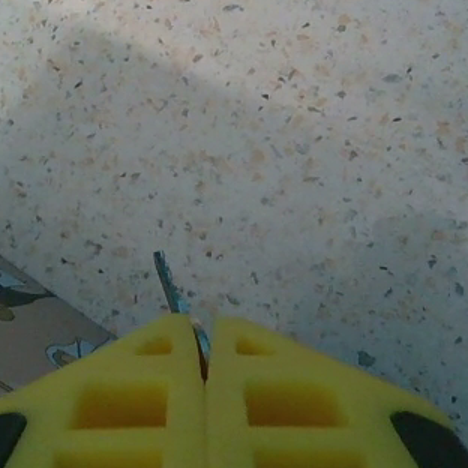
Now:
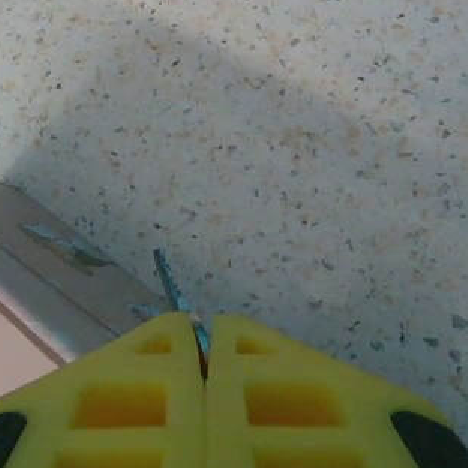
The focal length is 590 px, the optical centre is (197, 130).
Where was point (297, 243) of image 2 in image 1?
[202, 277]
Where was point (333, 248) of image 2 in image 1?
[238, 281]
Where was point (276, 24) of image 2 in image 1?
[178, 39]
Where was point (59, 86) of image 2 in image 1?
out of view
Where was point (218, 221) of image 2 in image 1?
[123, 254]
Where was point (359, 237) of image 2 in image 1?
[264, 269]
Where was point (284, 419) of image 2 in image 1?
on the gripper
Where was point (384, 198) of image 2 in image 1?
[289, 227]
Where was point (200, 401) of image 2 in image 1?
on the gripper
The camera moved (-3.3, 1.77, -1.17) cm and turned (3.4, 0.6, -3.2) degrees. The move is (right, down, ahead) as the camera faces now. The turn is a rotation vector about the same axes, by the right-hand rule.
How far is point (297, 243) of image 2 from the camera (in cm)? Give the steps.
Match in image 1: (202, 277)
Lens distortion: small
Without the rotation = (202, 277) rotated by (-3.4, -0.6, 3.2) degrees = (187, 315)
Shift in x = 187 − 297 = -110 px
Pixels from centre = 187 − 197 = -10 px
Depth = (focal length × move right − pixels from centre × move ahead) ÷ shift = (590 × (-3.3) − (-10) × (-1.17)) ÷ (-110) = (-1947 − 11.7) ÷ (-110) = -1958.7 ÷ (-110) = 17.8 cm
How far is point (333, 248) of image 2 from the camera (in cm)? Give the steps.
Match in image 1: (238, 281)
Lens distortion: small
Without the rotation = (238, 281) rotated by (-3.4, -0.6, 3.2) degrees = (223, 321)
Shift in x = 223 − 333 = -110 px
Pixels from centre = 223 − 197 = 26 px
Depth = (focal length × move right − pixels from centre × move ahead) ÷ shift = (590 × (-3.3) − 26 × (-1.17)) ÷ (-110) = (-1947 − (-30.42)) ÷ (-110) = -1916.58 ÷ (-110) = 17.4 cm
